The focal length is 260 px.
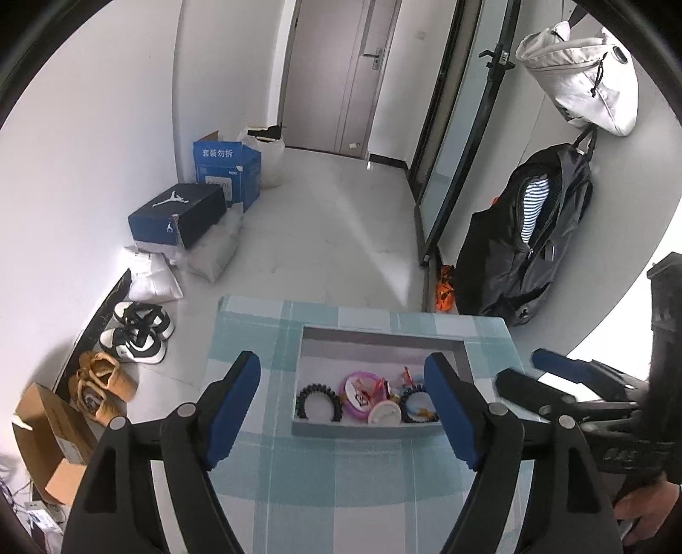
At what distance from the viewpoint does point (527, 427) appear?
0.063 m

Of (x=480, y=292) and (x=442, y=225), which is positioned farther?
(x=442, y=225)

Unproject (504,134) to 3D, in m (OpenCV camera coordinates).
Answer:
(0.562, -0.539, 0.654)

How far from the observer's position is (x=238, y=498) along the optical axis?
0.563 feet

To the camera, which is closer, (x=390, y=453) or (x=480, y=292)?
(x=390, y=453)

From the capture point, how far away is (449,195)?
0.913m

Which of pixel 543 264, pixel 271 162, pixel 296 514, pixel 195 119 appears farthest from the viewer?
pixel 271 162

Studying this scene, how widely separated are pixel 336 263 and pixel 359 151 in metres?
1.576

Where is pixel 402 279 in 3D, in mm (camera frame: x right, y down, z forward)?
(258, -46, 1083)

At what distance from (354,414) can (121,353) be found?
0.746 meters

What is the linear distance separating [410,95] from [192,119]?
1.716 meters

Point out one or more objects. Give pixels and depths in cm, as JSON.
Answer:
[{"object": "desk", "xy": [298, 468], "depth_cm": 20.7}]

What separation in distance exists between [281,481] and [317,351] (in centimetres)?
14.6

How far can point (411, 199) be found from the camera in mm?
1718

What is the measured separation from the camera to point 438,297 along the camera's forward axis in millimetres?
937

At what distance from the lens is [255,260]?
1013 millimetres

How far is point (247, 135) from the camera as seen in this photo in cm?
117.5

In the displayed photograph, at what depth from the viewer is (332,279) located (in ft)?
3.347
